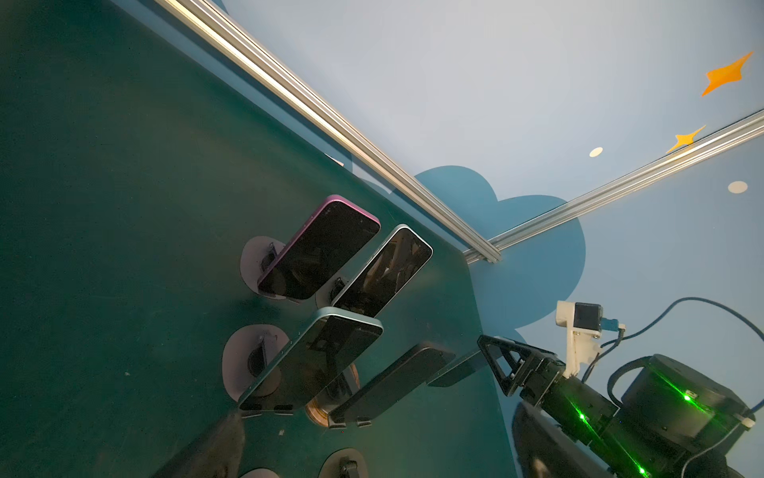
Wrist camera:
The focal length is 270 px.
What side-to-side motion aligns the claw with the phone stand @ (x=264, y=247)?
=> Left 0.148m.
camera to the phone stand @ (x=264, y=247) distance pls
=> ~0.361m.
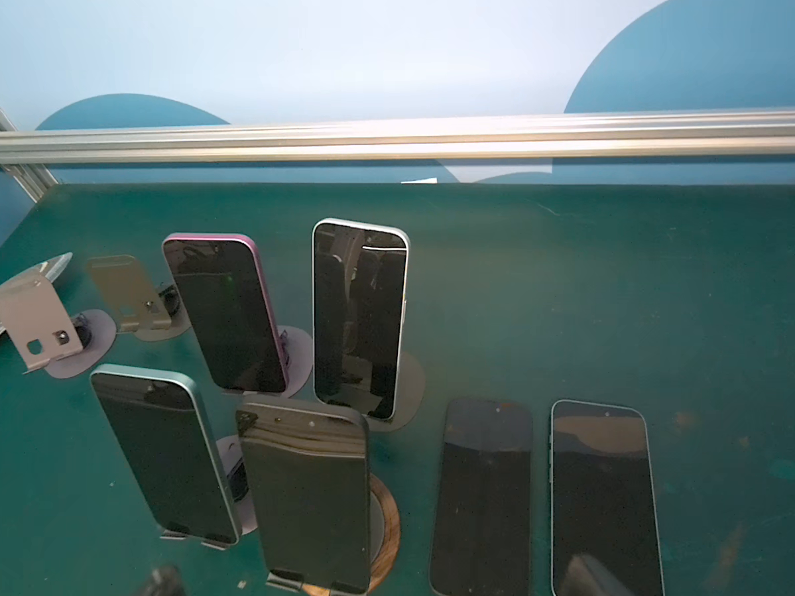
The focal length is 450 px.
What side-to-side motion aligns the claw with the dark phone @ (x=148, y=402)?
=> Left 0.128m.
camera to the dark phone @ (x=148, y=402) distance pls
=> ~0.267m.
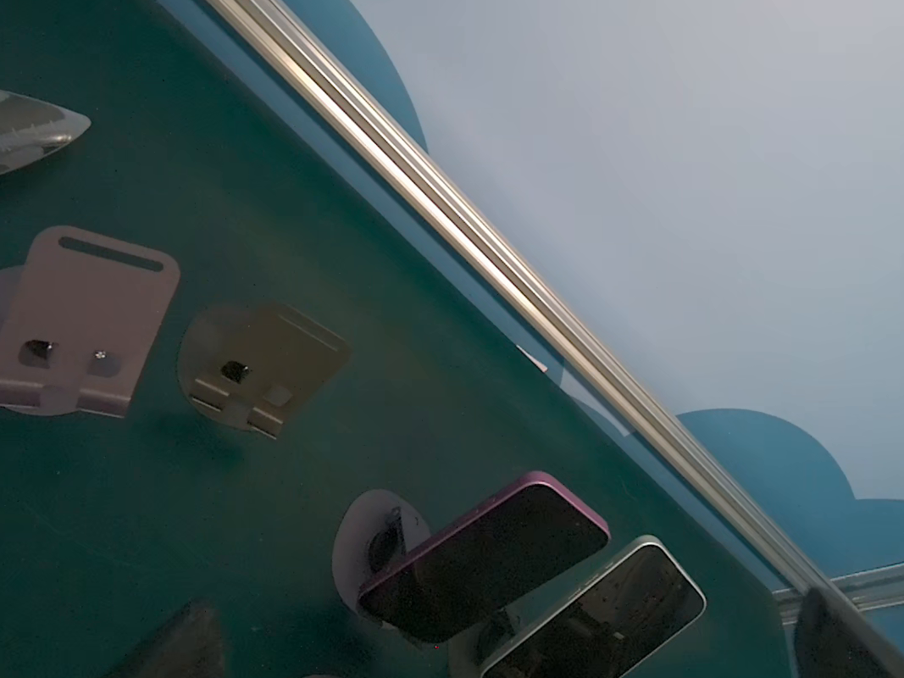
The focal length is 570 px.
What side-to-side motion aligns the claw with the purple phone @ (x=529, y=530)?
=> Right 0.014m.
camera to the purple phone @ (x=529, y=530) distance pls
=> ~0.306m.
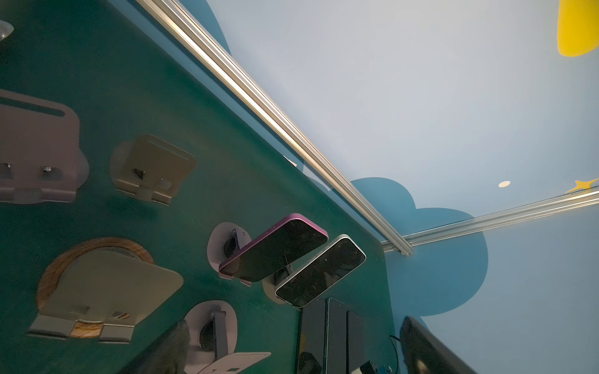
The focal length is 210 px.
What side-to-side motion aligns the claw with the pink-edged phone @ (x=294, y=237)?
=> Right 0.001m.
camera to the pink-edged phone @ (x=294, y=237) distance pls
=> ~0.243m.
